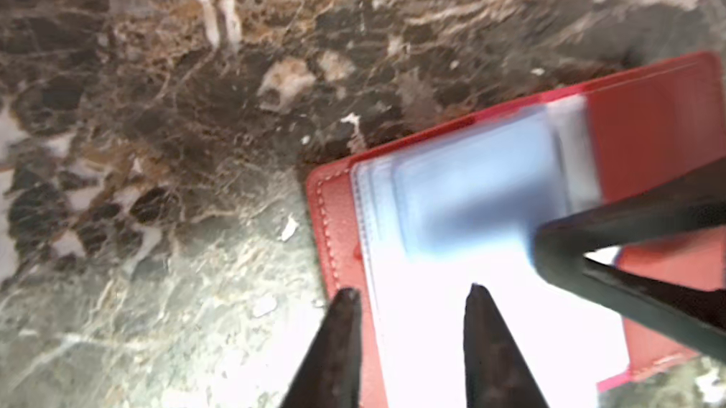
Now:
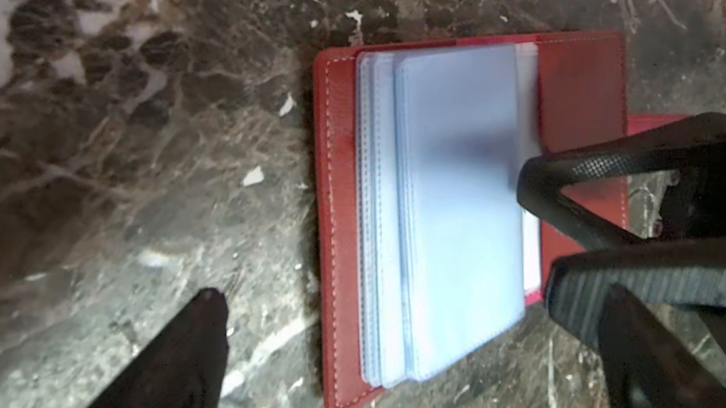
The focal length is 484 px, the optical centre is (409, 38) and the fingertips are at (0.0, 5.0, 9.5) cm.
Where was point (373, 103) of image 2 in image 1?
[375, 213]
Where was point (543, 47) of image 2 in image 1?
[594, 96]
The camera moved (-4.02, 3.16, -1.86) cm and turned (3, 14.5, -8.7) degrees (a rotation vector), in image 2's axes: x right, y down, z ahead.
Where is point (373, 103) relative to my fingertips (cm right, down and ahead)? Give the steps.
Match in image 1: (375, 213)
Lens distortion: small
With the camera's turn undone = (375, 213) rotated by (-3, -14.5, 8.7) degrees = (214, 236)
Parallax in x = 214 - 373 = -159 px
Pixels from centre = 214 - 409 = -195 px
Depth = (focal length * move right - pixels from centre * move ahead) / parallax = (484 * (-4.02) - (-195) * (-1.86)) / (-159) = (-1945.68 - 362.7) / (-159) = -2308.38 / (-159) = 14.5 cm
Right of the camera = (x - centre x) * depth / focal length = (373 - 409) * 14.5 / 484 = -1.1 cm
Down from the camera = (y - centre y) * depth / focal length = (103 - 38) * 14.5 / 484 = 1.9 cm
Offset = (right, down, depth) - fingertips = (-1.1, 1.9, 14.5) - (0.0, 5.0, 9.5) = (-1.1, -3.1, 5.0) cm
Between the fingers? no
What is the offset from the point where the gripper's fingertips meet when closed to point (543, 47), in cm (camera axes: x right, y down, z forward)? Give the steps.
Match in image 1: (594, 96)
Lens distortion: small
With the camera's turn undone = (594, 96) rotated by (-3, -14.5, 8.7) degrees = (453, 135)
Parallax in x = 453 - 543 = -90 px
Pixels from centre = 453 - 409 = 44 px
Depth = (focal length * move right - pixels from centre * move ahead) / parallax = (484 * (-4.02) - 44 * (-1.86)) / (-90) = (-1945.68 - (-81.84)) / (-90) = -1863.84 / (-90) = 20.7 cm
Right of the camera = (x - centre x) * depth / focal length = (543 - 409) * 20.7 / 484 = 5.7 cm
Down from the camera = (y - centre y) * depth / focal length = (47 - 38) * 20.7 / 484 = 0.4 cm
Offset = (right, down, depth) - fingertips = (5.7, 0.4, 20.7) - (0.0, 5.0, 9.5) = (5.7, -4.6, 11.2) cm
Between the fingers? no
